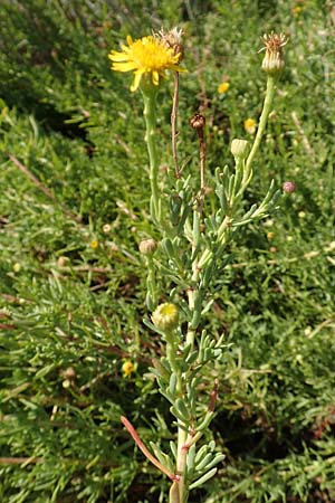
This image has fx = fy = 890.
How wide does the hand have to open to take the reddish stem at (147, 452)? 0.2 centimeters
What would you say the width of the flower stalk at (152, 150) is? 0.3 centimeters
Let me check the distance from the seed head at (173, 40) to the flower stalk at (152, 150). 4.7 centimeters
